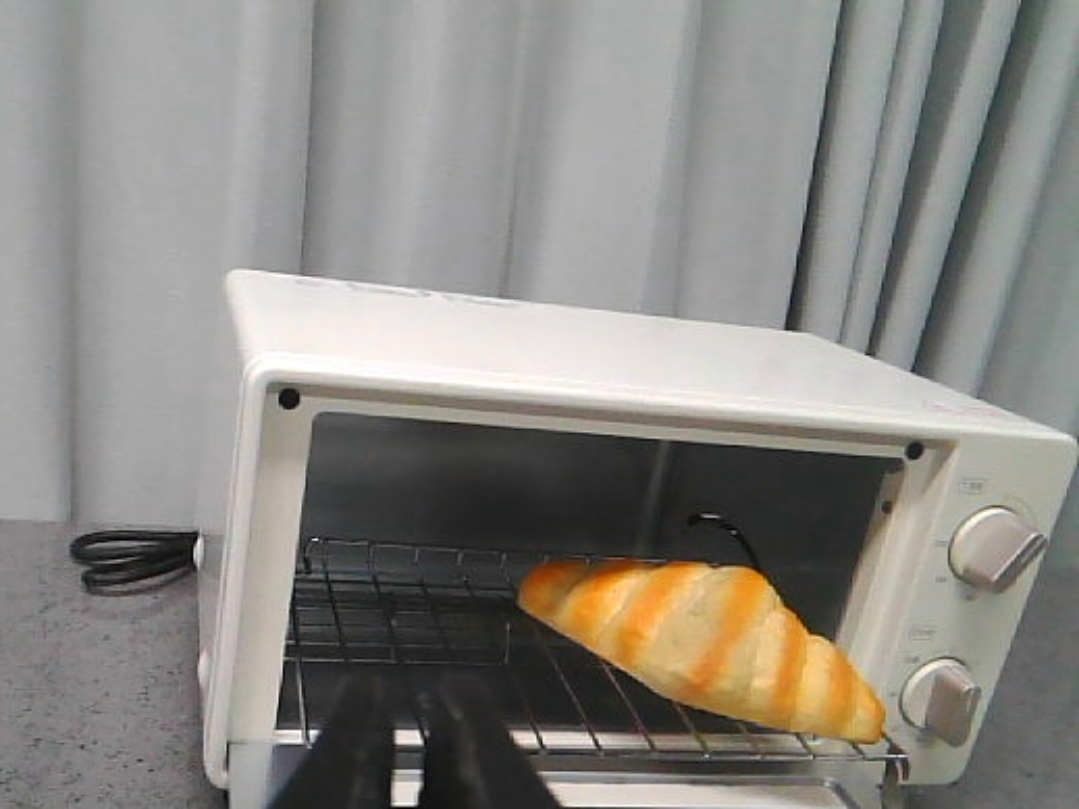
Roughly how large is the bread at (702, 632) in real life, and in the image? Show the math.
True size ≈ 14.3 cm
Endpoints: (523, 586), (857, 673)
Size in the image = √((857 - 523)² + (673 - 586)²) = 345 px
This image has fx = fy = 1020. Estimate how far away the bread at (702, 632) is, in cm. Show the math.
Depth = focal length × true size / size in the image = 1020 × 14.3 / 345 = 42.3 cm
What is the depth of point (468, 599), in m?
0.60
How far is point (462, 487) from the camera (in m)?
0.59
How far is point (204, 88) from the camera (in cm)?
65.4
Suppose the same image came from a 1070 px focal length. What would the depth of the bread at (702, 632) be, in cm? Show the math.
Depth = focal length × true size / size in the image = 1070 × 14.3 / 345 = 44.4 cm
